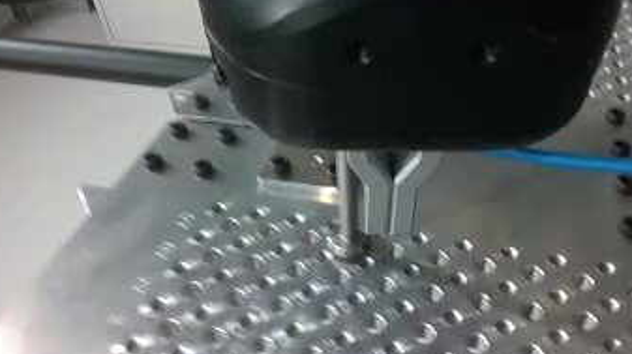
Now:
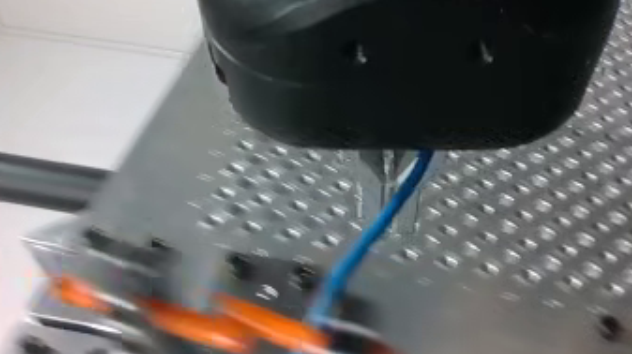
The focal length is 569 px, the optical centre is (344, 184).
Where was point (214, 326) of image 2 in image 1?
hidden
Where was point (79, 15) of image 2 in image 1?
[177, 27]
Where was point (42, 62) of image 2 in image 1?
hidden
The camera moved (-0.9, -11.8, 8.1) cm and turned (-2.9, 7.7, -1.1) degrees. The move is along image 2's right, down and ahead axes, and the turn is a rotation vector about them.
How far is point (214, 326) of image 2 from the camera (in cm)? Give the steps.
Match in image 1: hidden, so can't triangulate
Depth ≈ 24.6 cm
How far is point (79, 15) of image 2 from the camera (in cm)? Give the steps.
Match in image 1: (177, 27)
Lens distortion: small
With the camera's turn undone = (177, 27) rotated by (2.9, -7.7, 1.1) degrees = (90, -18)
Parallax in y = -18 − 15 = -33 px
Pixels from centre = -18 − 184 = -202 px
Depth = (focal length × move down − pixels from centre × move ahead) ÷ parallax = (569 × (-11.8) − (-202) × 8.1) ÷ (-33) = (-6714.2 − (-1636.2)) ÷ (-33) = -5078 ÷ (-33) = 153.9 cm
